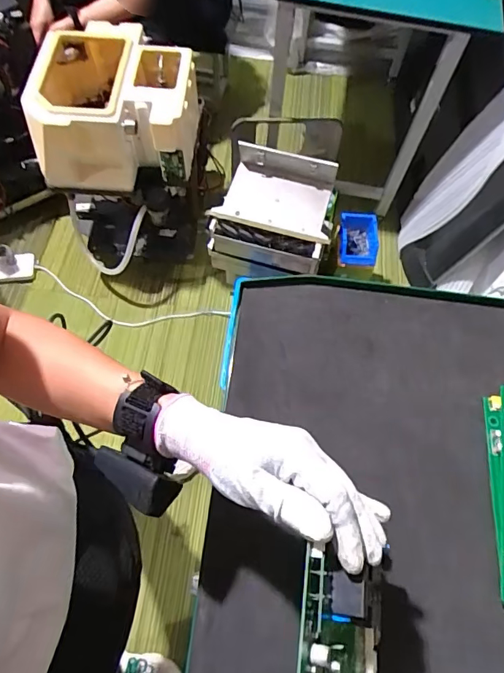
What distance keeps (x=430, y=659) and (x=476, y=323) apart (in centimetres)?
35.1

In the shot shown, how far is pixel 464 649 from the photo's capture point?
1.343ft

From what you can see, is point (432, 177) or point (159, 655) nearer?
point (159, 655)

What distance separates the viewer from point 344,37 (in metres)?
1.95

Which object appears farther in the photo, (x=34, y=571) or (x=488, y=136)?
(x=488, y=136)

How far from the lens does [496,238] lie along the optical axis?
1.26 metres

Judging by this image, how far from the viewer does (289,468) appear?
288 mm

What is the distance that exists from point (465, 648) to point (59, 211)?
1630 mm

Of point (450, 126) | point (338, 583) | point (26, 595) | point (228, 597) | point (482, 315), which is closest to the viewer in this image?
point (338, 583)

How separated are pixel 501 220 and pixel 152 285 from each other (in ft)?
3.49

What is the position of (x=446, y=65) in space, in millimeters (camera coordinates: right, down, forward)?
(490, -683, 1152)

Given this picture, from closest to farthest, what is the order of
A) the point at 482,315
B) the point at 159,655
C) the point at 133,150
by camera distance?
the point at 482,315
the point at 159,655
the point at 133,150

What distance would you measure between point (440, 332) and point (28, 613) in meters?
0.48

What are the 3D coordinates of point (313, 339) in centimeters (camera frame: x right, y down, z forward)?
(7.1, 0.3, 52.2)

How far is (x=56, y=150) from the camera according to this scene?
3.823 ft

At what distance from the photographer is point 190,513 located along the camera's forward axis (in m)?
1.22

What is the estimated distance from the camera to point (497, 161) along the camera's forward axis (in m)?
1.17

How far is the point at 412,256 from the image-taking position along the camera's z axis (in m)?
1.54

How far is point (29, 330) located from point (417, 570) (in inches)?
16.16

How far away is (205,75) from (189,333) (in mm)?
1259

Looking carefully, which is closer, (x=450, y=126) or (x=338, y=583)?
(x=338, y=583)

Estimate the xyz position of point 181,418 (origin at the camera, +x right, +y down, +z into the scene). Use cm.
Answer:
(-4.9, 5.7, 32.0)

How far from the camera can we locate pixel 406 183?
1548 mm
